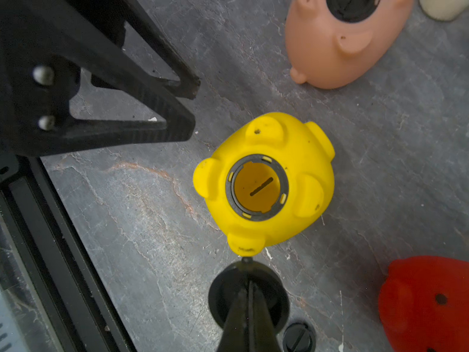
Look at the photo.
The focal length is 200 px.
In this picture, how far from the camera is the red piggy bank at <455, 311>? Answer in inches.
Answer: 5.7 in
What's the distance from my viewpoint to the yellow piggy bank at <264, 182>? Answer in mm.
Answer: 153 mm
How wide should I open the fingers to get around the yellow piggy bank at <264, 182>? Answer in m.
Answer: 0.109 m
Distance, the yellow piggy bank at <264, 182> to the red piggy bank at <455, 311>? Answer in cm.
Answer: 16.4 cm
